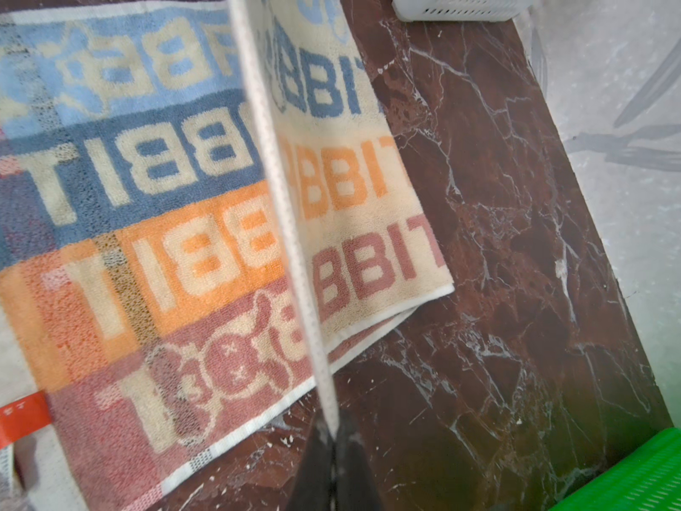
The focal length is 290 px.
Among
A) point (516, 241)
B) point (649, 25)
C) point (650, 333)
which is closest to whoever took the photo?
point (516, 241)

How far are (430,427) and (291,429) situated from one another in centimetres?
10.9

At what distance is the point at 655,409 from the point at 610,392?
87 mm

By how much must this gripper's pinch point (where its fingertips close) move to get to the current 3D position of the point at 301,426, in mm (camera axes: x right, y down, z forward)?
(-20, 50, 87)

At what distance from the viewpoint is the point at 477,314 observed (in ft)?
0.86

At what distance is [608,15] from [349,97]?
1.175 feet

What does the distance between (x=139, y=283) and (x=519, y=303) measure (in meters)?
0.32

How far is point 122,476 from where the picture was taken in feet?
0.45

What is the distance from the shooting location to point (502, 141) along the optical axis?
1.098ft

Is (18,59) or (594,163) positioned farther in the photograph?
(594,163)

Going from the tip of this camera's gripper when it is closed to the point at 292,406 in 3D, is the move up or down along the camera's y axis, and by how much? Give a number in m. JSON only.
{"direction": "down", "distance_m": 0.039}

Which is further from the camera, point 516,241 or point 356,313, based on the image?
point 516,241

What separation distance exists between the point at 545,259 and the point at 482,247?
9.6 centimetres

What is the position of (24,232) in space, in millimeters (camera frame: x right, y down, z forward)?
(-161, -11, 140)

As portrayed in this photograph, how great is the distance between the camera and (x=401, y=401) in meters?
0.21

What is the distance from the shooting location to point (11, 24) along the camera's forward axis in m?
0.16

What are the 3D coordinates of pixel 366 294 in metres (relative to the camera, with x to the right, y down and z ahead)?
(0.018, 0.028, 0.216)

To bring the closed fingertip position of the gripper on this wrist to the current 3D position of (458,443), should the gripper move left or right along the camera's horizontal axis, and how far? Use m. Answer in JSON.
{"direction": "right", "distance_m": 0.096}

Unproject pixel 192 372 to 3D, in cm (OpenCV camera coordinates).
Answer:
(-8.5, 6.2, 16.1)

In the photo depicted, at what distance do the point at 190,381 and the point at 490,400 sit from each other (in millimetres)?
234

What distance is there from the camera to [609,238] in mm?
400

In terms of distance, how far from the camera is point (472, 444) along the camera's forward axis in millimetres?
232

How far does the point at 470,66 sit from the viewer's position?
339 millimetres

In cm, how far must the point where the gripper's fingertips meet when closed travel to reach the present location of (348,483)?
3.1

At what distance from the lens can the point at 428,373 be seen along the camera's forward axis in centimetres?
22.8

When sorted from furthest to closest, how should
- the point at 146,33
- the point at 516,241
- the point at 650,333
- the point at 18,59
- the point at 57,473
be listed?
1. the point at 650,333
2. the point at 516,241
3. the point at 146,33
4. the point at 18,59
5. the point at 57,473
